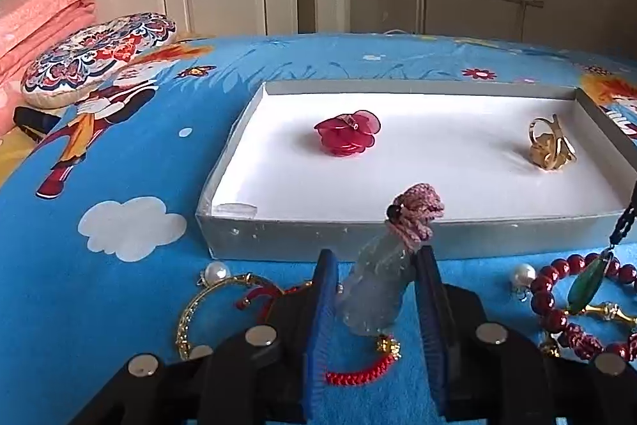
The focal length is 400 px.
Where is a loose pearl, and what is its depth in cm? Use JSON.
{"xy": [523, 275], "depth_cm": 18.8}
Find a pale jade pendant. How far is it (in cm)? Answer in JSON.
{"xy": [372, 296], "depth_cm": 12.3}
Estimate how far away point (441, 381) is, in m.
0.067
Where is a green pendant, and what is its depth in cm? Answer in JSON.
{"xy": [586, 287], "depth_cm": 14.9}
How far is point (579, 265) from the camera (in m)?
0.196
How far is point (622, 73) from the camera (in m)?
0.498
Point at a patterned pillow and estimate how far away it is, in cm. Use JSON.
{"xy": [99, 61], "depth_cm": 57.0}
